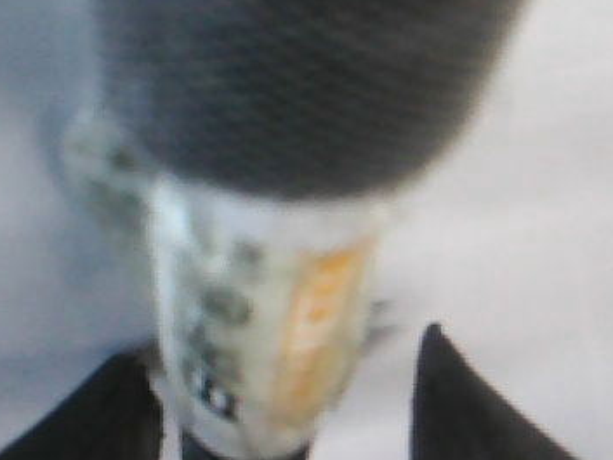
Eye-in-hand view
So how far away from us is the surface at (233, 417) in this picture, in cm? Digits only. 10.1
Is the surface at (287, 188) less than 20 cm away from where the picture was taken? yes
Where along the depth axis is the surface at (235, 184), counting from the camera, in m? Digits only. 0.085
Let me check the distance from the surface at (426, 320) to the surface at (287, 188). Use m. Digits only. 0.063
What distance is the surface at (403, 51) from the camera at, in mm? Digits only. 79
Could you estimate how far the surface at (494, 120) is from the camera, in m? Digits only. 0.101
